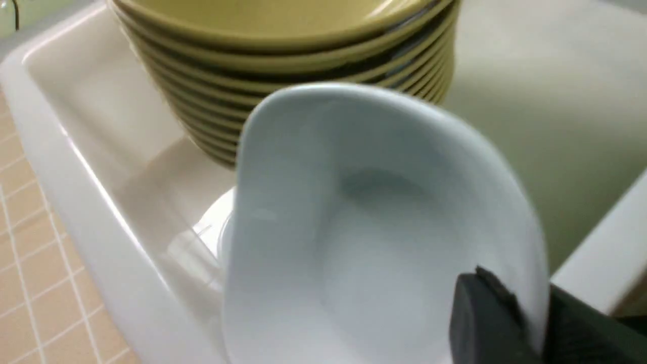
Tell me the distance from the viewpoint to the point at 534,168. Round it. 0.37 m
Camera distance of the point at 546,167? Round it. 0.36 m
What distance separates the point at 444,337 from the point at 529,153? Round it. 0.26 m
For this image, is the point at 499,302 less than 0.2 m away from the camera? Yes
